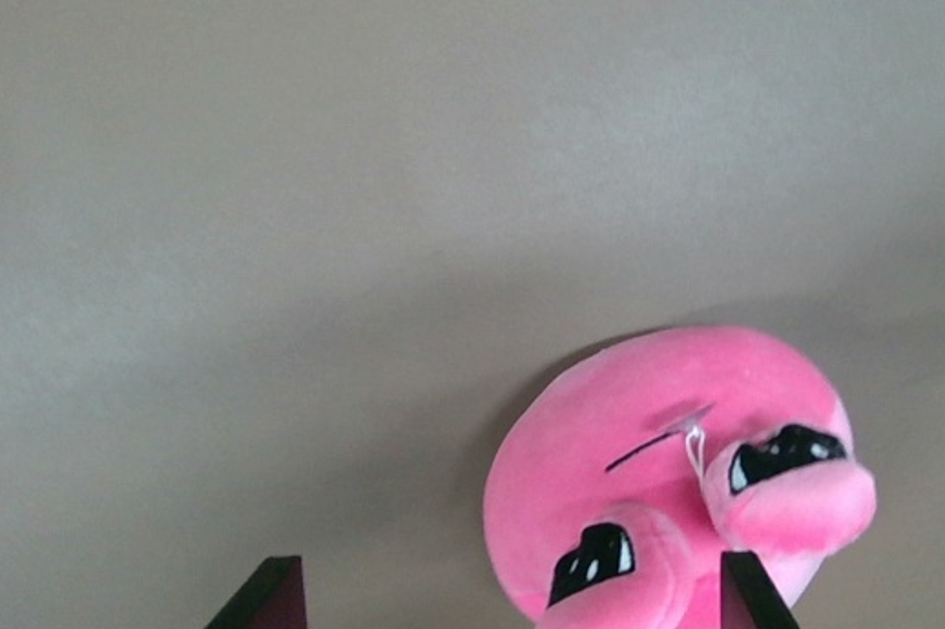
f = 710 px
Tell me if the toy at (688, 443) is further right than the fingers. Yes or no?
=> Yes.
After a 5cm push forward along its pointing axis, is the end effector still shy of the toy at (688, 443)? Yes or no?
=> Yes.
